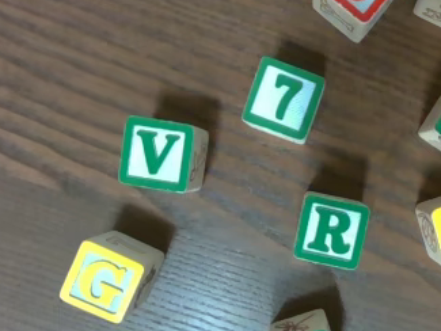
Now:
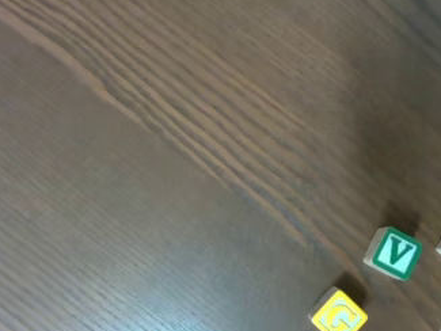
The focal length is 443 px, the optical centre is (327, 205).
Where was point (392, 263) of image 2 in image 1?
[153, 173]
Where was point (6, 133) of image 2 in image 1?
out of view
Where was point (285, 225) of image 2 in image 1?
[9, 166]
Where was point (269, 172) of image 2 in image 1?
out of view
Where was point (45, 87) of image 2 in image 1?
out of view
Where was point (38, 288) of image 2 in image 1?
out of view
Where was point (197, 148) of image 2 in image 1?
out of view
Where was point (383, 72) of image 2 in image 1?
out of view
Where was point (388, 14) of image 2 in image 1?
out of view
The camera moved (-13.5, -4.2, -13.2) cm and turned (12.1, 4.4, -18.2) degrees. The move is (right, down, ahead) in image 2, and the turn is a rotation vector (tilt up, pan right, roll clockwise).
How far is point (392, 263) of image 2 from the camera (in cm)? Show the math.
Match in image 1: (153, 173)
Lens distortion: small
With the camera's turn undone = (153, 173) rotated by (-12.1, -4.4, 18.2) degrees = (119, 206)
Shift in x = 119 − 392 = -273 px
Pixels from centre = 119 − 327 = -208 px
Depth = (focal length × move right − pixels from centre × move ahead) ÷ shift = (443 × (-13.5) − (-208) × (-13.2)) ÷ (-273) = (-5980.5 − 2745.6) ÷ (-273) = -8726.1 ÷ (-273) = 32.0 cm
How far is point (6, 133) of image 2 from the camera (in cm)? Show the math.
Match in image 1: out of view, so can't triangulate
Depth by eye ≈ 32.2 cm
